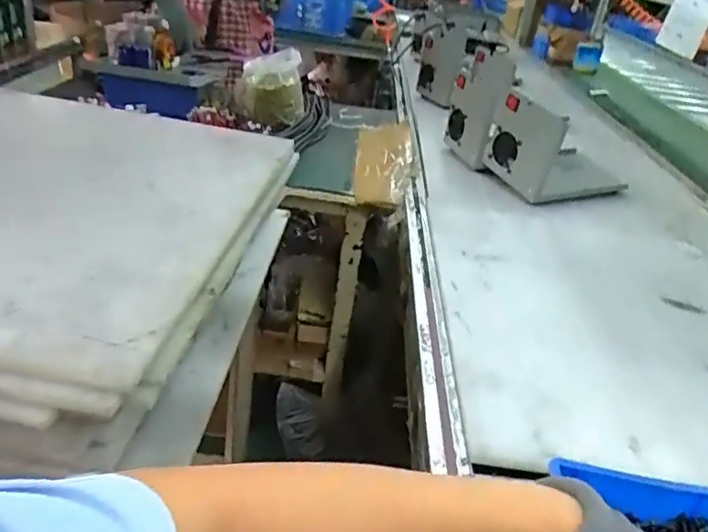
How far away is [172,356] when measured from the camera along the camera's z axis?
489mm

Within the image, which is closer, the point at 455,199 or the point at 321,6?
the point at 455,199

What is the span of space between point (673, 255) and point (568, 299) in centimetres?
32.2

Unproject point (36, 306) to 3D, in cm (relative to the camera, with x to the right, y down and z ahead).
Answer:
(-25.4, 3.2, 47.1)

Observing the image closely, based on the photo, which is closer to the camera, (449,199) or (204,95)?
(449,199)

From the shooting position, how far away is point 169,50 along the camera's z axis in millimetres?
1284

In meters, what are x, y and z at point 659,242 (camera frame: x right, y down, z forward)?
(0.534, -0.041, 1.029)

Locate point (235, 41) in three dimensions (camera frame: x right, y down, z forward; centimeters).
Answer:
(-36.1, -68.2, 178.9)

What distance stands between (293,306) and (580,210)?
63.8 centimetres

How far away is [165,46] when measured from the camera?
4.139ft

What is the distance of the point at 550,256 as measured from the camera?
3.013 ft

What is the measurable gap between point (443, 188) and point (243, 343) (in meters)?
0.52

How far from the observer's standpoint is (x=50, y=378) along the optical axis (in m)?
0.41

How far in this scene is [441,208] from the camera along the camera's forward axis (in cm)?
106.3

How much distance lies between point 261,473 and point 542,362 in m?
0.43

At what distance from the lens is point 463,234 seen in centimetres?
94.9

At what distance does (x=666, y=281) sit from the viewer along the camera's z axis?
35.74 inches

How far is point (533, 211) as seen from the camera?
110.2 cm

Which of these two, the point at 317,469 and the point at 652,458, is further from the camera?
the point at 652,458

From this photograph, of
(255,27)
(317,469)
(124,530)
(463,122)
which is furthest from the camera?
(255,27)

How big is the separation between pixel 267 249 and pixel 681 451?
0.57m

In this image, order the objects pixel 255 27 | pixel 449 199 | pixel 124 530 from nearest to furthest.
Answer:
pixel 124 530, pixel 449 199, pixel 255 27

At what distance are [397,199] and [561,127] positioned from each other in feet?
1.07
